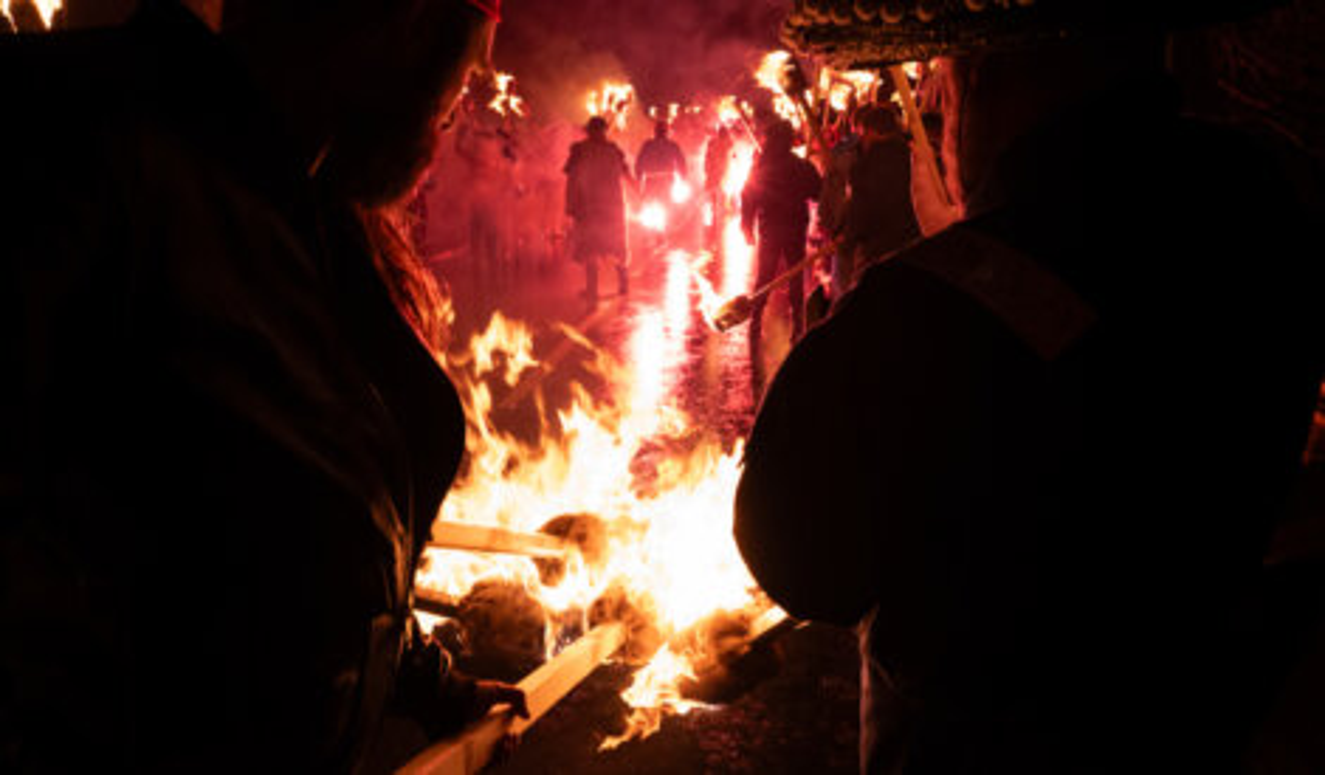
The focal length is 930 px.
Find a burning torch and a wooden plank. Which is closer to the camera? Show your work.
Burning torch: pixel (748, 300), depth ≈ 403.4 cm
Wooden plank: pixel (494, 539), depth ≈ 299.1 cm
Comparison: 299.1 < 403.4
Answer: wooden plank
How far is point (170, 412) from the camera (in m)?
1.466
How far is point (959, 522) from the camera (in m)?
1.727
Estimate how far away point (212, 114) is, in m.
1.565
